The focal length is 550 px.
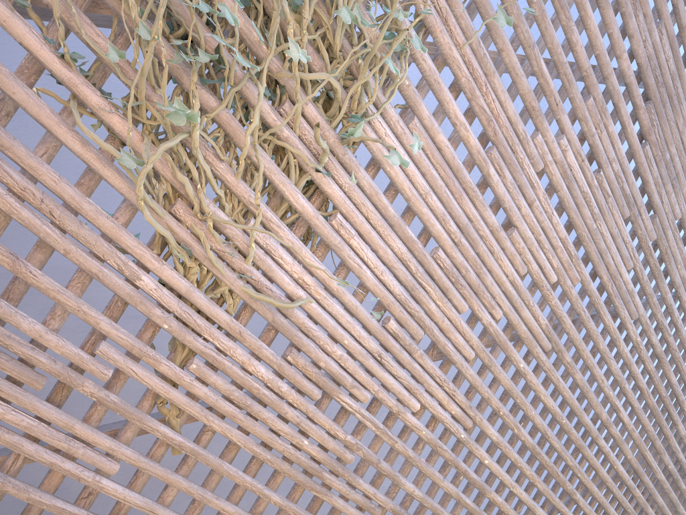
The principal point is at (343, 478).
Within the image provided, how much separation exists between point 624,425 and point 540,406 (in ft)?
4.97

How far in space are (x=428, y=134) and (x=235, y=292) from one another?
66 cm

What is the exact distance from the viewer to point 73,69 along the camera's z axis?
929 millimetres

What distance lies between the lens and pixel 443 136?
4.54ft

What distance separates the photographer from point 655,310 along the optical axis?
2.19 metres

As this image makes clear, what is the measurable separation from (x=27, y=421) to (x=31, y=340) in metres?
0.16

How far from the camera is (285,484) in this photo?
119 inches

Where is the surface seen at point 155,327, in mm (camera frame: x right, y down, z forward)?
(-400, -323, 1172)

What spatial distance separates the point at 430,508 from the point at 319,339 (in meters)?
0.68

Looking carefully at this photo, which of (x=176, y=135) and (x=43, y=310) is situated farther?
(x=43, y=310)

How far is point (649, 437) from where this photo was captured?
248 centimetres

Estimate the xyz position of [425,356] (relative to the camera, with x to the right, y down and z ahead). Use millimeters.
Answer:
(234, -347, 1557)

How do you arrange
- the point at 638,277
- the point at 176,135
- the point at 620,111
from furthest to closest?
the point at 638,277 > the point at 620,111 > the point at 176,135

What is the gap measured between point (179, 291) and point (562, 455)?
5.08ft

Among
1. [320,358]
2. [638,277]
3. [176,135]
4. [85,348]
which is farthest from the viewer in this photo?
[638,277]

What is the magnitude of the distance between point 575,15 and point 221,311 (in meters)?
3.19

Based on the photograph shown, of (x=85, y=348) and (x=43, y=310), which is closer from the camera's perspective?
(x=85, y=348)

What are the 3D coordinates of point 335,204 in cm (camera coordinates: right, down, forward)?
(-2, -64, 128)

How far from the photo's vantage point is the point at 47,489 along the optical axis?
1142 mm

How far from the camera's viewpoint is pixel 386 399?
4.98 ft

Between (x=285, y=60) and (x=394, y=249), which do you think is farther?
(x=394, y=249)

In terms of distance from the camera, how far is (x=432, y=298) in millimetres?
1524

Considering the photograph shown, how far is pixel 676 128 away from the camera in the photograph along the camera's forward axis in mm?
1920
